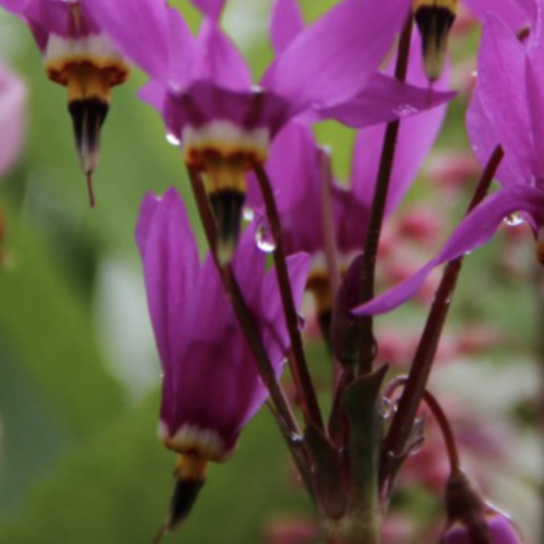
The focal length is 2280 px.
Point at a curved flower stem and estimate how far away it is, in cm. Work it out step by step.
Location: (378, 212)
Edges: (361, 375), (409, 13)
Apparent size = √((409 − 361)² + (375 − 13)²) = 365 px
Real size ≈ 2.8 cm
Depth = focal length × real size ÷ apparent size = 2280 × 2.8 ÷ 365 = 17.5 cm
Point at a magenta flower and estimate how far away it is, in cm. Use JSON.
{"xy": [211, 57], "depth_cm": 17.2}
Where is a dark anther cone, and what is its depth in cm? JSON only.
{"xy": [89, 130], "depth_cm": 18.4}
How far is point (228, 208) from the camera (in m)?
0.17
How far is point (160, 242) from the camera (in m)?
0.19
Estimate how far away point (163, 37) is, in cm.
17.1
